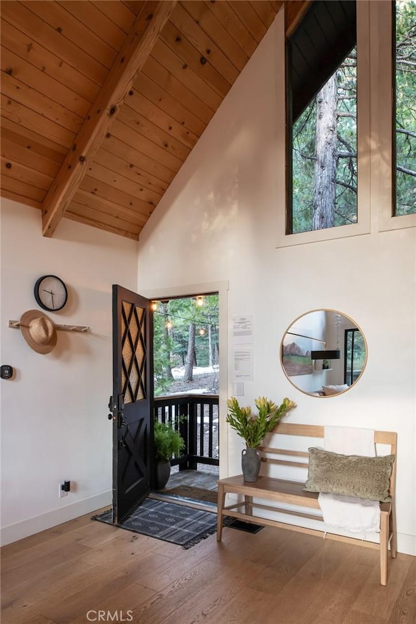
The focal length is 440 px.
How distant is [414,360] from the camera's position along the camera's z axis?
3.21 meters

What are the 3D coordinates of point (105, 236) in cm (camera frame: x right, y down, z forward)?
(-105, -77, 452)

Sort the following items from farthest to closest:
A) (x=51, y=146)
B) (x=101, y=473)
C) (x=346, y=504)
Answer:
1. (x=101, y=473)
2. (x=51, y=146)
3. (x=346, y=504)

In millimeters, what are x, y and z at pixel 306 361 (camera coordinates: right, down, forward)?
(827, 412, 3691)

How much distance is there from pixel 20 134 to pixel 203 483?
3.93 m

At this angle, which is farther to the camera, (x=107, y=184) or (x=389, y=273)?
(x=107, y=184)

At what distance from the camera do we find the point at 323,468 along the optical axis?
327 centimetres

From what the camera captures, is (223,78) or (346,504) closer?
(346,504)

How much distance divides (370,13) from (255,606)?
4305 millimetres

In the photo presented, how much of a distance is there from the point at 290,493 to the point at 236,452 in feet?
2.88

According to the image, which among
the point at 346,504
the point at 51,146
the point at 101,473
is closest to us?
the point at 346,504

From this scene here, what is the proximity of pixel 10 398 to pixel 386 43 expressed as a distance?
13.3 ft

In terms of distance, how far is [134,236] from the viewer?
16.0 feet

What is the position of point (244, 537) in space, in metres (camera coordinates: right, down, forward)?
(0.29, 1.79, 3.49)

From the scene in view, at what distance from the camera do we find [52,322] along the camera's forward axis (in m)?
3.89

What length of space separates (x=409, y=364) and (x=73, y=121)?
3.19 m

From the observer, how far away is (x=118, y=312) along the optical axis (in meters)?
3.86

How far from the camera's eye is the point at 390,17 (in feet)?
11.2

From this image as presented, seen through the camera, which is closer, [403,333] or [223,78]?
[403,333]

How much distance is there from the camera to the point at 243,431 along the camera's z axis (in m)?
3.71

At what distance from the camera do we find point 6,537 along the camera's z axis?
3379 mm

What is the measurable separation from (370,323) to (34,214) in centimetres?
294

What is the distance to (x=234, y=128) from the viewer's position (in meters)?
4.26
